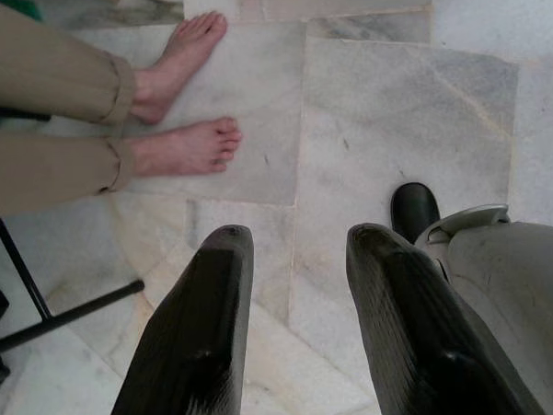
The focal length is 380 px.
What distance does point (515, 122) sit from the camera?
1.855 ft

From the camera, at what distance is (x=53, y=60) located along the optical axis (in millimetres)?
479

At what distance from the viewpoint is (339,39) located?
629mm

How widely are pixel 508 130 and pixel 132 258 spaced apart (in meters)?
0.720

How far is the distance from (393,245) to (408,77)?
23.59 inches

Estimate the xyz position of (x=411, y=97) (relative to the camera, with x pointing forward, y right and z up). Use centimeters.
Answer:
(60.2, 22.1, 17.9)

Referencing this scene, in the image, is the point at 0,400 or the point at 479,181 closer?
the point at 479,181

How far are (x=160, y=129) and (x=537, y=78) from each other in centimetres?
65.0

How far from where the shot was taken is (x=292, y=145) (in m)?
0.656

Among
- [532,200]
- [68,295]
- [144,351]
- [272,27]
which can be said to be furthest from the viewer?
[68,295]

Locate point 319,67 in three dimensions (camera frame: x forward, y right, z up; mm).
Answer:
(639, 75, 243)

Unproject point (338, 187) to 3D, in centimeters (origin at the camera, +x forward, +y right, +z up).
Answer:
(63.8, 10.6, 3.5)

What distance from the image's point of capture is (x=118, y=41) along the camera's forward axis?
0.750 metres

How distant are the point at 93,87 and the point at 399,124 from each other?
48.3 cm

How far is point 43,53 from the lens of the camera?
0.467m

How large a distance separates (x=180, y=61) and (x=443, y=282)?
2.250 feet

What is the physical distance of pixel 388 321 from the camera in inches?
2.75

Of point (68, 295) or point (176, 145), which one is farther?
point (68, 295)

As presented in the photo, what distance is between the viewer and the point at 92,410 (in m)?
0.803

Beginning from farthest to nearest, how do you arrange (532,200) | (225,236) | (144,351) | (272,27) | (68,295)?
(68,295) > (272,27) > (532,200) > (225,236) > (144,351)

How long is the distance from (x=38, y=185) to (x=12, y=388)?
69.6 centimetres

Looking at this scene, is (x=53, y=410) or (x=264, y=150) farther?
(x=53, y=410)

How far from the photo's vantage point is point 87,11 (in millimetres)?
770
